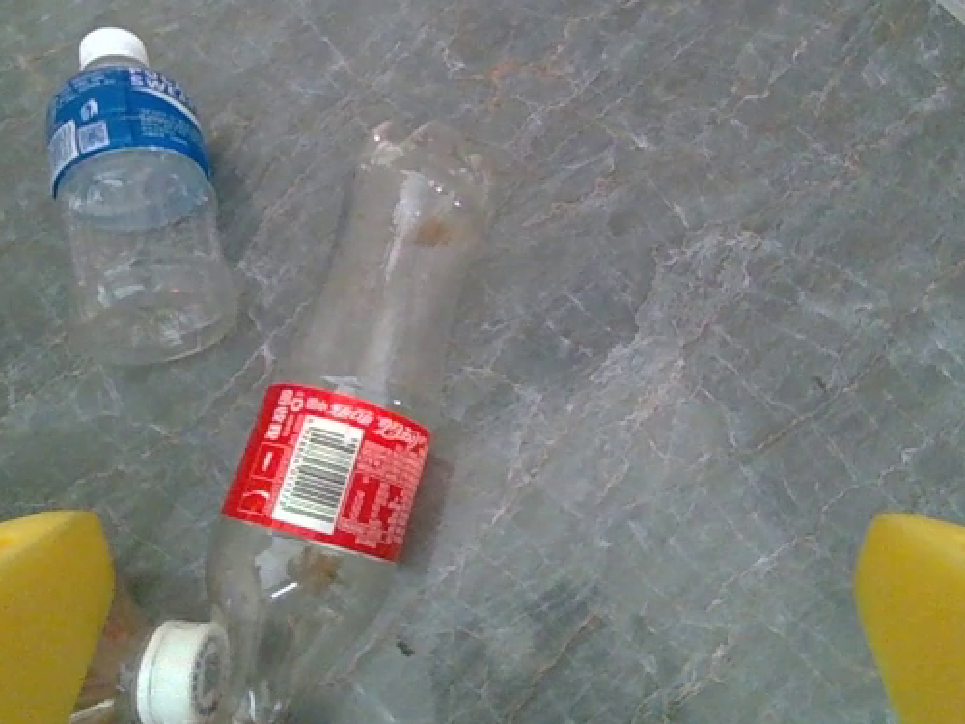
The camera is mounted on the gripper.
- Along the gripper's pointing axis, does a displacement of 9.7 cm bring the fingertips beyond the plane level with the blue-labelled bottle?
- no
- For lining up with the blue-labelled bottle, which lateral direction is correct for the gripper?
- left
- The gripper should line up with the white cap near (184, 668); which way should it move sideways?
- left
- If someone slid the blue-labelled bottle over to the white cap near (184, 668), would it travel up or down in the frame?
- down
